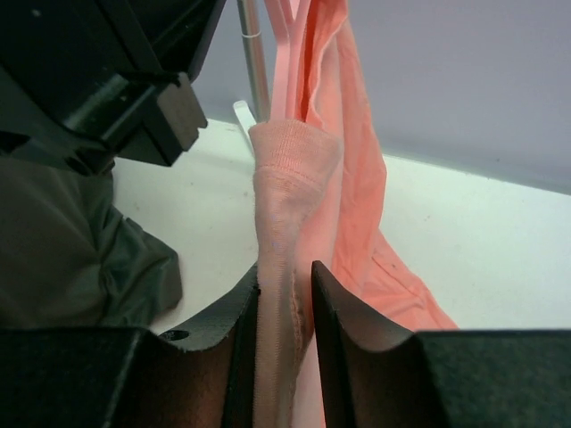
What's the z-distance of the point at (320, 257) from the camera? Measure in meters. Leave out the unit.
0.156
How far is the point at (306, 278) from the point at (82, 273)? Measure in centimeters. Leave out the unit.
39.0
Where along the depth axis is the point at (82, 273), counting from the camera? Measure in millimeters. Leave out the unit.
425
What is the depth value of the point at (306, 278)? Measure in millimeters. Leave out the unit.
140
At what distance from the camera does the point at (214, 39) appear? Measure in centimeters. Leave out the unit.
60.9
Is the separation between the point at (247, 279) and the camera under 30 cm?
yes
